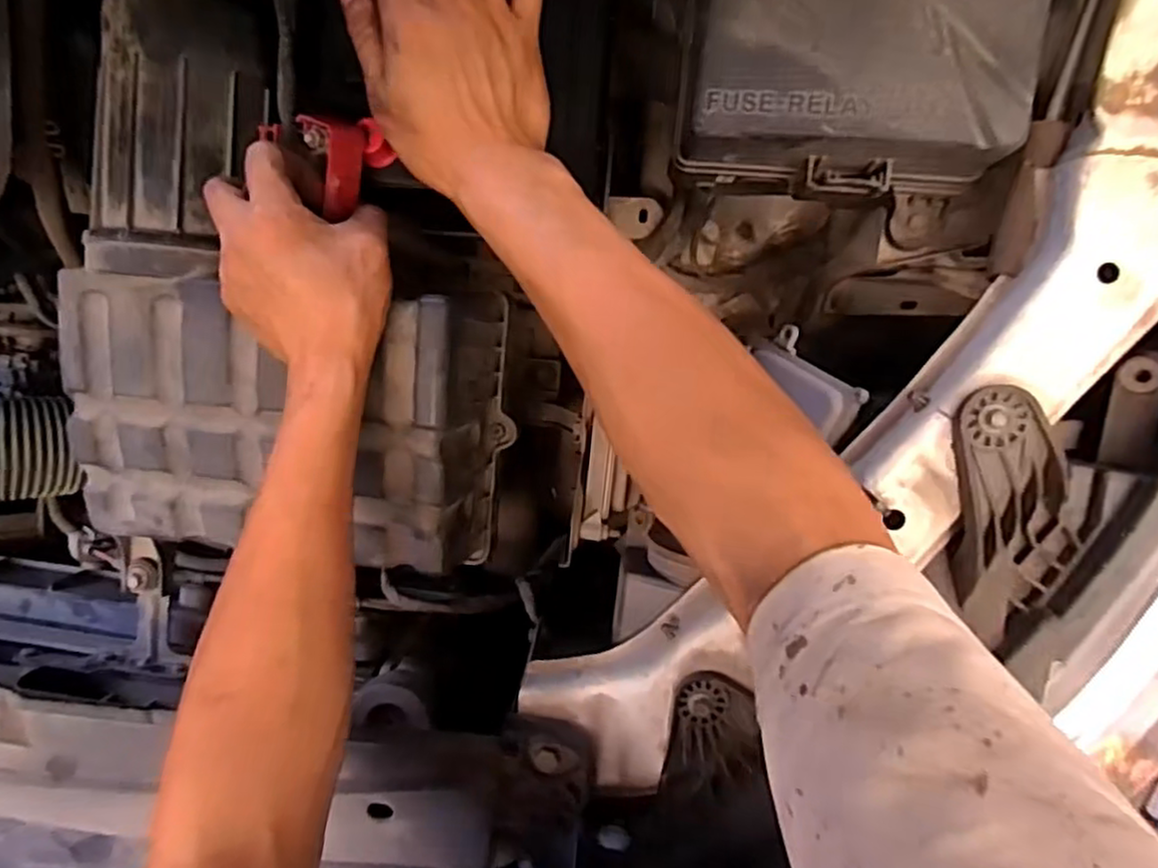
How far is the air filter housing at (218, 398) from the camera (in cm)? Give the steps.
Opposite edges: (62, 386), (511, 443)
True span ~ 30.9 cm
Span in pixels = sqrt((511 - 62)**2 + (443 - 386)**2) = 453 px
Focal length ~ 690 px
Depth = focal length * true span / span in pixels = 690 * 30.9 / 453 = 47.1 cm
